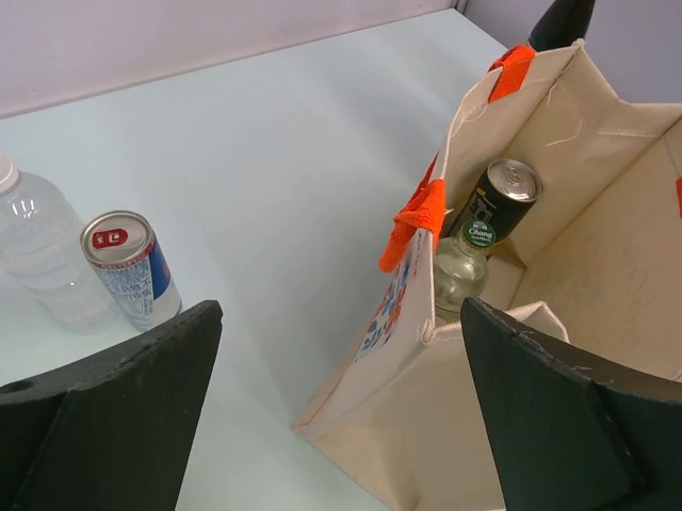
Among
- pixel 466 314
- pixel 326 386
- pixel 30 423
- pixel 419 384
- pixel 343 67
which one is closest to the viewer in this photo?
pixel 30 423

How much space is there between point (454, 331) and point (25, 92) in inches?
26.23

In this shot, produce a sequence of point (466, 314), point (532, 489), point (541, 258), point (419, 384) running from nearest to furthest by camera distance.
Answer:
1. point (532, 489)
2. point (466, 314)
3. point (419, 384)
4. point (541, 258)

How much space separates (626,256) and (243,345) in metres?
0.354

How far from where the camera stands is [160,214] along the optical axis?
0.494 m

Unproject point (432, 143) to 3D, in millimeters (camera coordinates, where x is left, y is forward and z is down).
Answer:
(-132, 628, -175)

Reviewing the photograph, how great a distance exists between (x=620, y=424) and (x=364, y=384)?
19.4cm

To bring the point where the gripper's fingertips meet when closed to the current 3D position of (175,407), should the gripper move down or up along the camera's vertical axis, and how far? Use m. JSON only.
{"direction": "down", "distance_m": 0.022}

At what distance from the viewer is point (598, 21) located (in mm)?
719

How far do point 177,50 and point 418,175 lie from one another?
16.47 inches

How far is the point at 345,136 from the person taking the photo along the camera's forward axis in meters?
0.611

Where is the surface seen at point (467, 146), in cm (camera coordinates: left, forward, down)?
(-10.3, 35.0, -9.5)

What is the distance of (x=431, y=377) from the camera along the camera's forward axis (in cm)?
21.2

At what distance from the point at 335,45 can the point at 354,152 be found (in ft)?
0.911

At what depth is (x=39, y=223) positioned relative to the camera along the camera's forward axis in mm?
292

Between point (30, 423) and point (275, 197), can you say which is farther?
point (275, 197)

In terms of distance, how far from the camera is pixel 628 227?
0.341m

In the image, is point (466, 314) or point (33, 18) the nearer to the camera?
point (466, 314)

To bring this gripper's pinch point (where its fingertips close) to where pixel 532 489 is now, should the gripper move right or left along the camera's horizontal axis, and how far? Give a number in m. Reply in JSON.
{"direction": "right", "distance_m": 0.045}

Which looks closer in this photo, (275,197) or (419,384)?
(419,384)

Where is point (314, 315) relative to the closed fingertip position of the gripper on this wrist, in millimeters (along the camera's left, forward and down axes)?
(30, 301, 44)

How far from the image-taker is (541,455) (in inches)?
3.53

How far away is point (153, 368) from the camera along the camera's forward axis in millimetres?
99

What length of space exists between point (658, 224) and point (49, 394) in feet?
1.251

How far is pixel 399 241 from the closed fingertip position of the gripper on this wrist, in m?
0.092

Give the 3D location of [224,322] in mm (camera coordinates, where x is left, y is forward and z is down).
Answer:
(126, 433, 66)

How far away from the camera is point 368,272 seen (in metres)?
0.489
